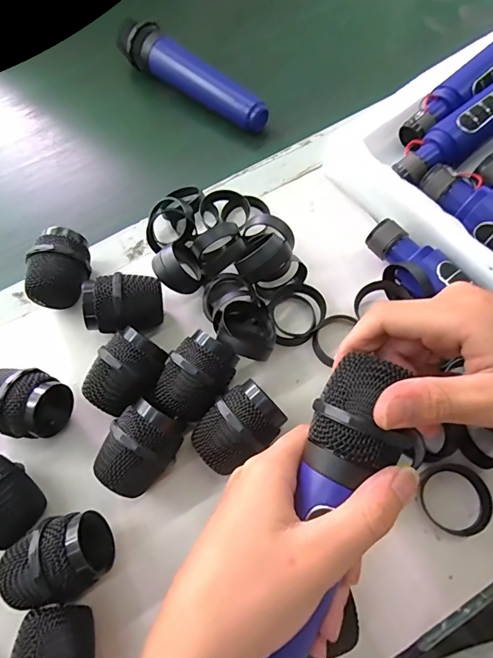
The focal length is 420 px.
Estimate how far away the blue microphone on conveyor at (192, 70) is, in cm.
45.9
